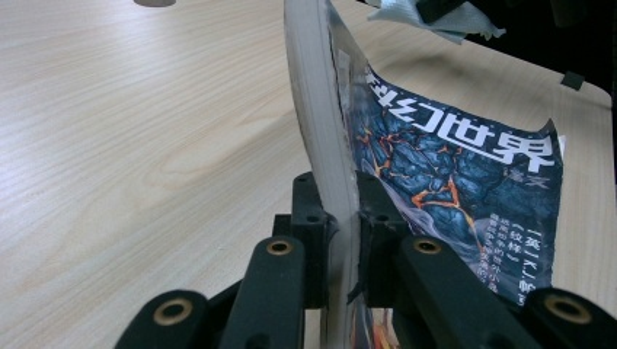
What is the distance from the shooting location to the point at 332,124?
3.12 inches

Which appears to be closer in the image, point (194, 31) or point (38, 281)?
point (38, 281)

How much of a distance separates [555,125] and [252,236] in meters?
0.328

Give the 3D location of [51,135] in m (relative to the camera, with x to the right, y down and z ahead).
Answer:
(-0.170, -0.026, 0.207)

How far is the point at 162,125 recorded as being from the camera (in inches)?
9.08

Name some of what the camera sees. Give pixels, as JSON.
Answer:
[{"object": "magazine cover", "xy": [451, 167]}]

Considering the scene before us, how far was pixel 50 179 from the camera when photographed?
7.19 inches

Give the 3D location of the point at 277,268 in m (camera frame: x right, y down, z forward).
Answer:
(-0.006, 0.019, 0.063)

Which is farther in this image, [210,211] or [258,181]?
[258,181]

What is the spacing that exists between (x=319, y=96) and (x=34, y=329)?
15.3 centimetres

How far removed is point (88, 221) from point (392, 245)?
16.6cm

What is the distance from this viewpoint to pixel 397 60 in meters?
0.375

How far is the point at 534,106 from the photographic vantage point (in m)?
0.343

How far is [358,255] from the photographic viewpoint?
0.082 m

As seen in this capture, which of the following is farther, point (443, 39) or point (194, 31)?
point (443, 39)

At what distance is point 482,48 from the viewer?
0.450m

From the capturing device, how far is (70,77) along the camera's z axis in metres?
0.256

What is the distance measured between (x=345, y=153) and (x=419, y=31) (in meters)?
0.460
